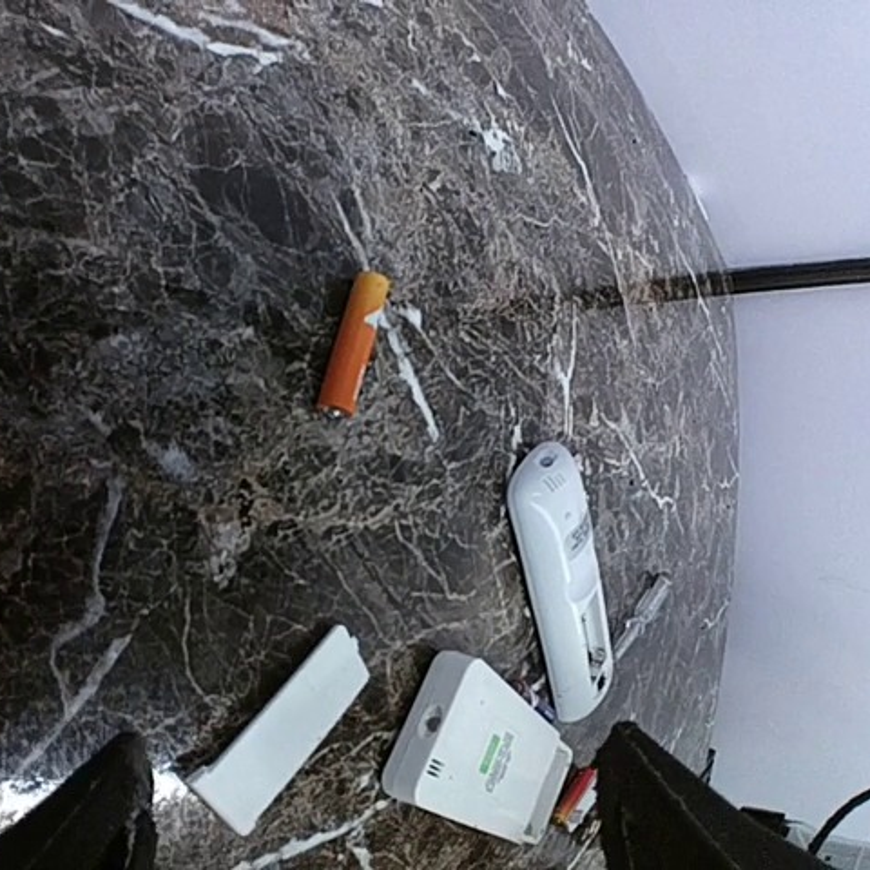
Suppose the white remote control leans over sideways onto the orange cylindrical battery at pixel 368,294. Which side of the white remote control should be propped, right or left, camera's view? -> left
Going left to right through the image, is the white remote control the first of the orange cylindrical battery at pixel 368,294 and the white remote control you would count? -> no
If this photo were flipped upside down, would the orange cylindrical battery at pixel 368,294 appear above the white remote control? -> no
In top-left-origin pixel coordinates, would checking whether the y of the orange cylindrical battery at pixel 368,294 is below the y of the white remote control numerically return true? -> yes
